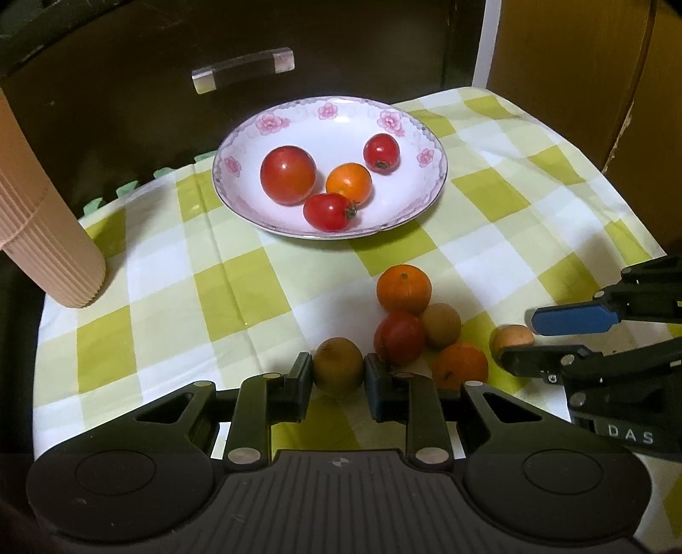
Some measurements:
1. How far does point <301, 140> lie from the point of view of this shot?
27.8cm
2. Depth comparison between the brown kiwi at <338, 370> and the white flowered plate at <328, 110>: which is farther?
The white flowered plate
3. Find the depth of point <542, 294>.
20.2cm
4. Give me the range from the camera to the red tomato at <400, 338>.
16.8cm
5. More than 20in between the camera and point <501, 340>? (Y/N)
N
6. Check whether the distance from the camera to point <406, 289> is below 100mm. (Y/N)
N
